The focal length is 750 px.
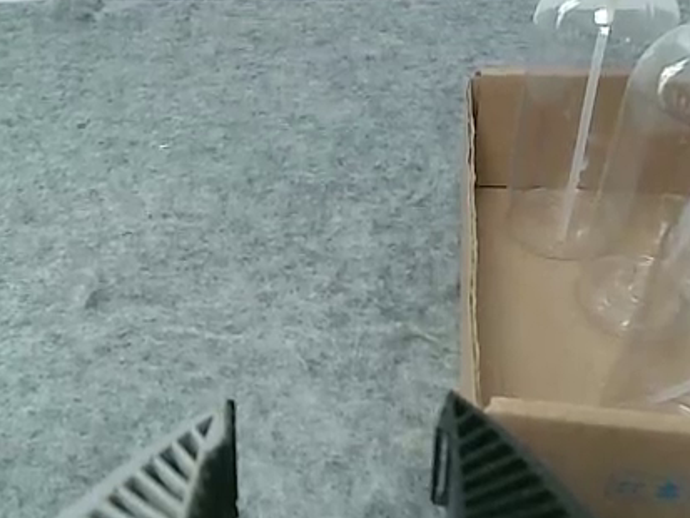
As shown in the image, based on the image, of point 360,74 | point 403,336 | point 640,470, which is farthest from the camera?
point 360,74

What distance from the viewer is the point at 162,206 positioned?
35.9 centimetres

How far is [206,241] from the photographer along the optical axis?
34.1 cm

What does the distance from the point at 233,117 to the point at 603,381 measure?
0.770ft

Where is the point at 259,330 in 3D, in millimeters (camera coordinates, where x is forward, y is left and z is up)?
(303, 35, -29)

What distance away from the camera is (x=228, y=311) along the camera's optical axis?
12.25 inches

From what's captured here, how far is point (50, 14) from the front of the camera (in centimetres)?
48.6

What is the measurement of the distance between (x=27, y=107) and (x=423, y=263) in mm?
247

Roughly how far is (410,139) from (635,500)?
0.221m

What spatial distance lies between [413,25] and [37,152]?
0.753 feet

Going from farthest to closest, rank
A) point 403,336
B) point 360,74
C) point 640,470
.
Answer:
point 360,74, point 403,336, point 640,470

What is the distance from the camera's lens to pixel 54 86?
433 mm

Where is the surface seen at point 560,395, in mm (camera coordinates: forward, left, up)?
(278, -79, -50)

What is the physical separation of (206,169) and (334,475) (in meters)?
0.182

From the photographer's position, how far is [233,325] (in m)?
0.306

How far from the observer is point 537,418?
0.199 meters

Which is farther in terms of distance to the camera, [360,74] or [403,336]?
[360,74]

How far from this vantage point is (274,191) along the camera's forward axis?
0.365 metres

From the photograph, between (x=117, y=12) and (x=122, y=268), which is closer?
(x=122, y=268)

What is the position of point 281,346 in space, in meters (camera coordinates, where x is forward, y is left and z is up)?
(0.296, 0.025, -0.035)

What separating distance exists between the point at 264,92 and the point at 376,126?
0.231ft

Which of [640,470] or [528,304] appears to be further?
[528,304]

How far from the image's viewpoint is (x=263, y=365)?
0.290m
